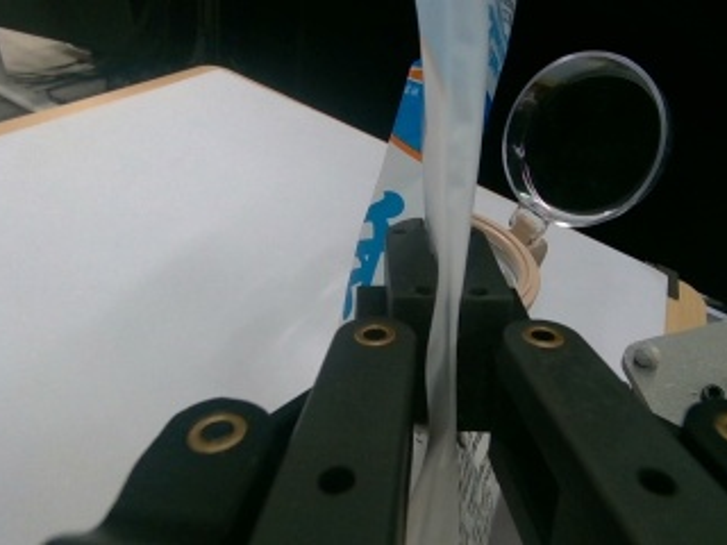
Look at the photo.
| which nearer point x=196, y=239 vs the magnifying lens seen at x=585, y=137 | magnifying lens seen at x=585, y=137 |
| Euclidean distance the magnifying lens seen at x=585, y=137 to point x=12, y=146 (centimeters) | 39.8 |
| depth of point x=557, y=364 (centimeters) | 6.9 |
